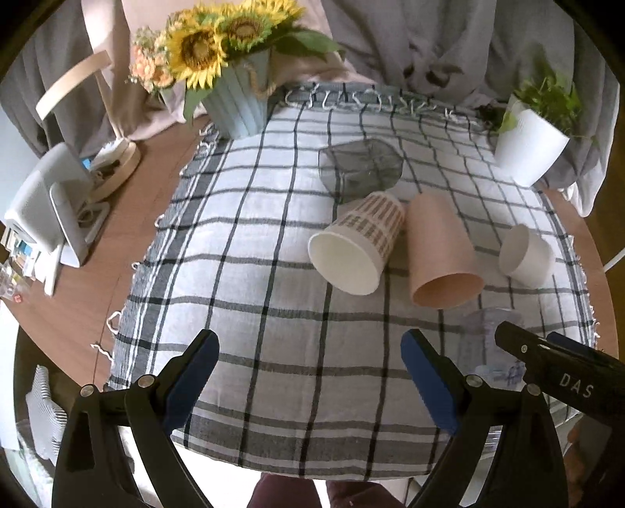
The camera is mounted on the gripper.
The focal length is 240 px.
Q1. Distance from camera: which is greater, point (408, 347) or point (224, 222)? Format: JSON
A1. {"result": "point (224, 222)"}

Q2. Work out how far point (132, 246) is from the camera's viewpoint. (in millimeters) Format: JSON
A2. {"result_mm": 287}

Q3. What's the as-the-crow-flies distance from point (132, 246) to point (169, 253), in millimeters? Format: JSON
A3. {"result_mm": 88}

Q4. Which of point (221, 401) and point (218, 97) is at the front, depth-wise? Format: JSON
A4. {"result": "point (221, 401)"}

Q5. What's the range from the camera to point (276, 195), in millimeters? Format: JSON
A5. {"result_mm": 303}

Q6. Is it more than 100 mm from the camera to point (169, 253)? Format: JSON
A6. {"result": true}

